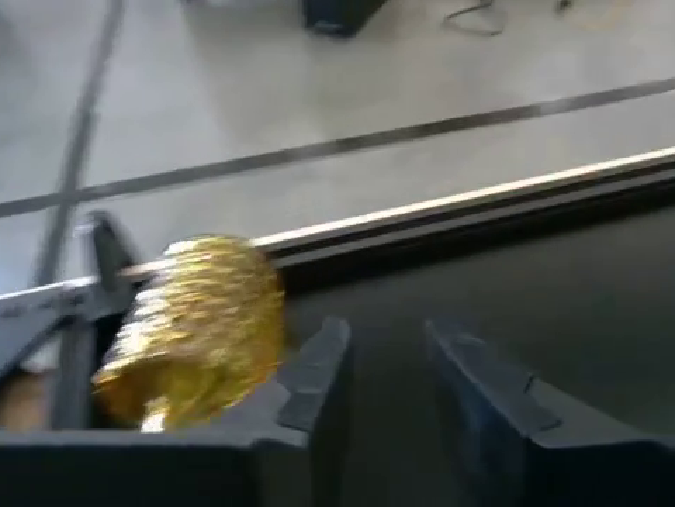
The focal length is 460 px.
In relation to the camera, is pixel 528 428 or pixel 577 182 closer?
pixel 528 428

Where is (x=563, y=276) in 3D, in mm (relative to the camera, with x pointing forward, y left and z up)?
(259, -131, -13)

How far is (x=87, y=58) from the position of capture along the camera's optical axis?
2038 mm

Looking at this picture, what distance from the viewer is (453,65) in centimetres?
182.1

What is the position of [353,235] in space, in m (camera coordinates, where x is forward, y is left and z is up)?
(0.271, -0.010, 0.010)

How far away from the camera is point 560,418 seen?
0.060 m

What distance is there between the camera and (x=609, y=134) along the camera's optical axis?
1.506 meters

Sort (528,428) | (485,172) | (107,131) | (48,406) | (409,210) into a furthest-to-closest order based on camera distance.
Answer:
(107,131) > (485,172) > (409,210) > (48,406) > (528,428)

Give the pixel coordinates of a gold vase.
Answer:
[198,331]

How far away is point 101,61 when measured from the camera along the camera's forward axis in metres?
2.015

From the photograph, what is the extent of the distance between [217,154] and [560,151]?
3.796 feet

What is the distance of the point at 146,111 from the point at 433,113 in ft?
3.580

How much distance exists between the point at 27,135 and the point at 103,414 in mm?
1923

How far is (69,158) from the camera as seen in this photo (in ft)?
5.382

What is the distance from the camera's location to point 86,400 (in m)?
0.220

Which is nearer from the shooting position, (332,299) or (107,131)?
(332,299)

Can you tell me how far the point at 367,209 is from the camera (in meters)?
1.389

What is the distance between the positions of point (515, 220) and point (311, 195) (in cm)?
119.3
